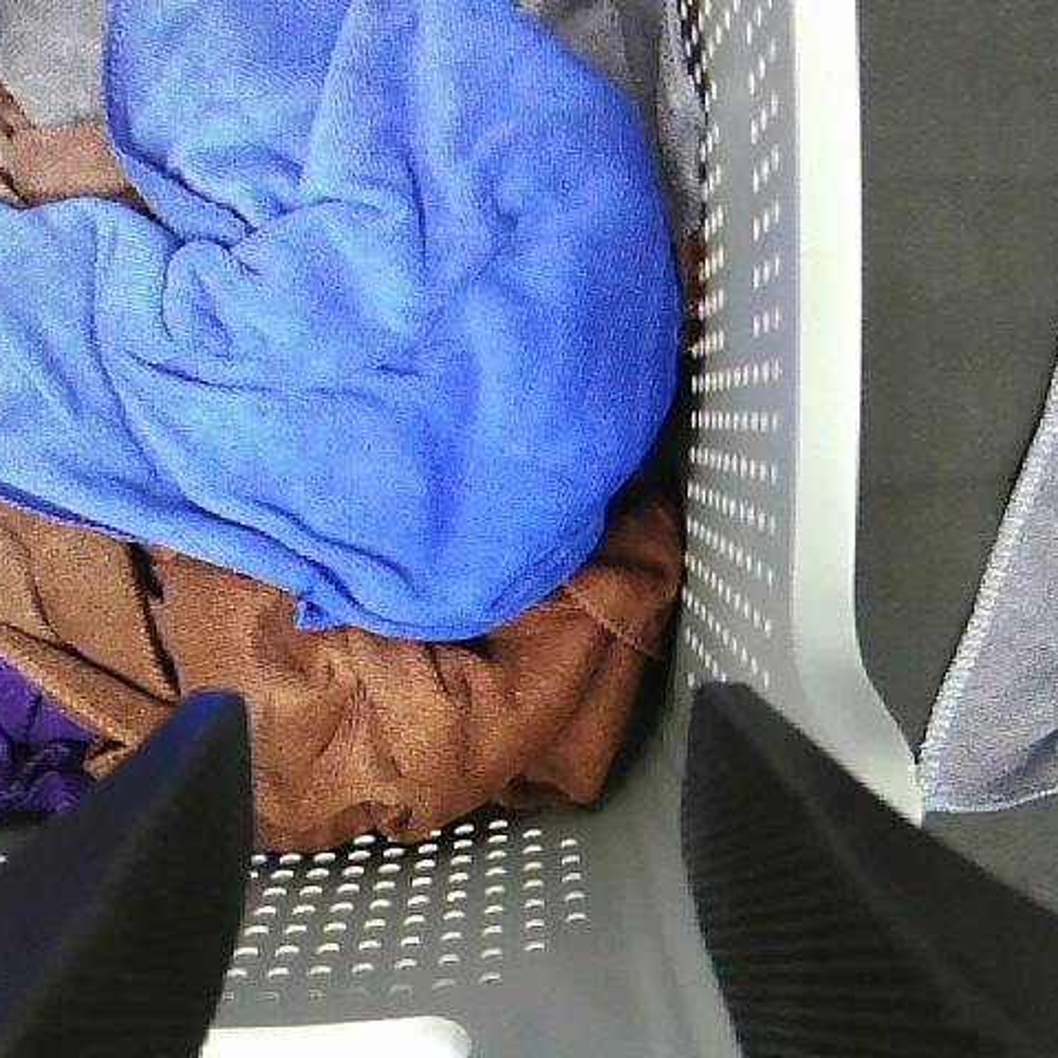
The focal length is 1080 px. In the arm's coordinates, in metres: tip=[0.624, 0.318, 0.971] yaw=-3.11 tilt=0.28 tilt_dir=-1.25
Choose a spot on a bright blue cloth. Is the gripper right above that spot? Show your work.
Bright blue cloth: pixel (366, 375)
Spot straight below the gripper: (502, 538)
Error right in the image ≈ -0.038 m
Error up in the image ≈ 0.043 m
Image right, in the arm's axes = (cos(yaw), sin(yaw)) = (cos(-3.11), sin(-3.11)) = (-1.000, -0.032)
Image up, in the arm's axes = (-sin(yaw), cos(yaw)) = (0.032, -1.000)
Move = error right · image right + error up · image up = -0.038 · (-1.000, -0.032) + 0.043 · (0.032, -1.000) = (0.039, -0.042) m
Goal = tip + move = (0.624, 0.318) + (0.039, -0.042) = (0.663, 0.276) m
Distance to move = √(0.039² + (-0.042)²) = 0.057 m
Lined up (within 0.02 m)? 0.057 ≥ 0.02, so no
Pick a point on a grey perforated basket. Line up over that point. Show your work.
Grey perforated basket: pixel (543, 935)
Spot straight below the gripper: (502, 538)
Error right in the image ≈ 0.012 m
Error up in the image ≈ -0.088 m
Image right, in the arm's axes = (cos(yaw), sin(yaw)) = (cos(-3.11), sin(-3.11)) = (-1.000, -0.032)
Image up, in the arm's axes = (-sin(yaw), cos(yaw)) = (0.032, -1.000)
Move = error right · image right + error up · image up = 0.012 · (-1.000, -0.032) + (-0.088) · (0.032, -1.000) = (-0.015, 0.088) m
Goal = tip + move = (0.624, 0.318) + (-0.015, 0.088) = (0.609, 0.406) m
Distance to move = √((-0.015)² + 0.088²) = 0.089 m
Lined up before the move (within 0.02 m)? 0.089 ≥ 0.02, so no
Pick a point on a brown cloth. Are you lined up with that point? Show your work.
Brown cloth: pixel (386, 737)
Spot straight below the gripper: (502, 538)
Error right in the image ≈ -0.030 m
Error up in the image ≈ -0.053 m
Image right, in the arm's axes = (cos(yaw), sin(yaw)) = (cos(-3.11), sin(-3.11)) = (-1.000, -0.032)
Image up, in the arm's axes = (-sin(yaw), cos(yaw)) = (0.032, -1.000)
Move = error right · image right + error up · image up = -0.030 · (-1.000, -0.032) + (-0.053) · (0.032, -1.000) = (0.028, 0.054) m
Goal = tip + move = (0.624, 0.318) + (0.028, 0.054) = (0.652, 0.372) m
Distance to move = √(0.028² + 0.054²) = 0.061 m
Lined up (within 0.02 m)? 0.061 ≥ 0.02, so no
